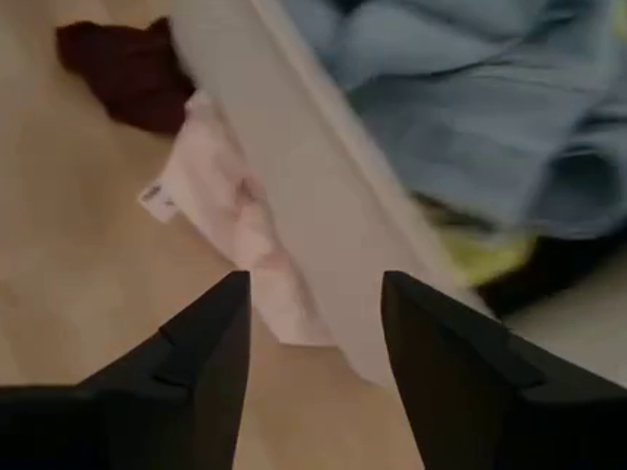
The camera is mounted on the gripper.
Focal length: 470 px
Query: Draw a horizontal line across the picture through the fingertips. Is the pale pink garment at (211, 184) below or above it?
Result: above
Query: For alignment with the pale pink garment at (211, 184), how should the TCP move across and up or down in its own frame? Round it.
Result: left: 5 centimetres; down: 5 centimetres
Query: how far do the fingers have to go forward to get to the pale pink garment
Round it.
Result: 23 centimetres
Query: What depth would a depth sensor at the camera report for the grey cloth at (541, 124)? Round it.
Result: 21 centimetres
